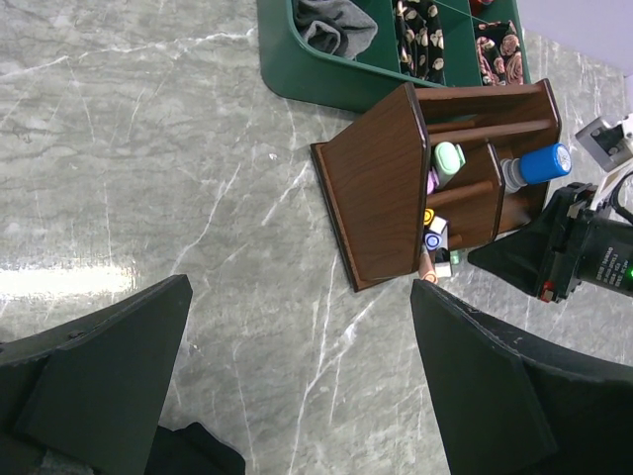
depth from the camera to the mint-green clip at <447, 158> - 10.5 inches
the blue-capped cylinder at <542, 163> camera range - 12.7 inches
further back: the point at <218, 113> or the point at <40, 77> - the point at <218, 113>
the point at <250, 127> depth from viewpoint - 14.0 inches
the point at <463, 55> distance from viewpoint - 17.4 inches
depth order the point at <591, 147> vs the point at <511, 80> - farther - the point at <511, 80>
